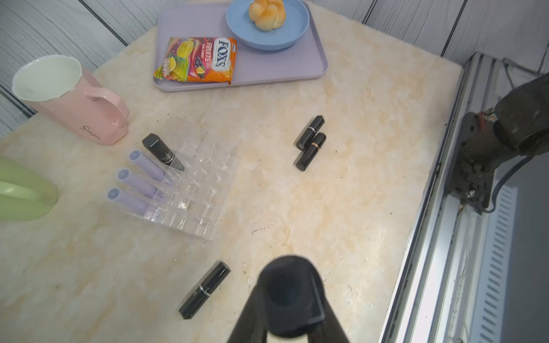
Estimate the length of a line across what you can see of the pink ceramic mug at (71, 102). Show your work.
Real size ~ 7.7 cm
Opposite edges: (58, 123), (90, 73)
Size in the image = sqrt((90 - 58)**2 + (123 - 73)**2) = 59 px
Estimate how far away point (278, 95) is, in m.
0.407
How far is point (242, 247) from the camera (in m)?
0.291
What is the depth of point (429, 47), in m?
0.539
